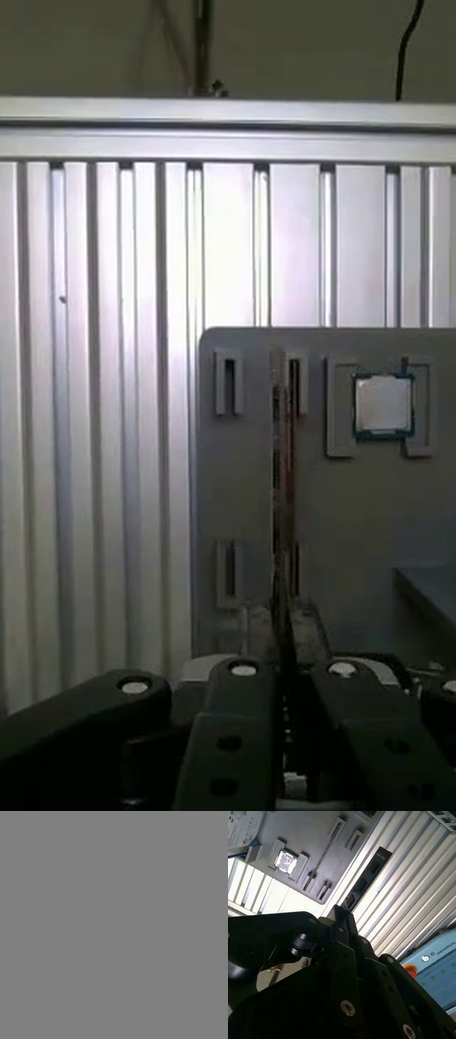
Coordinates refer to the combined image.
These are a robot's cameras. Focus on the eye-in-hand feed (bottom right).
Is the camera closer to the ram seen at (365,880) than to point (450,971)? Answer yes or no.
yes

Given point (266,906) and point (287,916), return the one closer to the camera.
point (287,916)

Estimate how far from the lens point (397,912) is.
41.1 centimetres

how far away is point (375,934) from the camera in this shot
43.8 centimetres

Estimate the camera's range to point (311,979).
7.9 centimetres

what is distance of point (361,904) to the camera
40.2 centimetres

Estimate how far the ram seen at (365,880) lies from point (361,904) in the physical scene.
26.2 centimetres

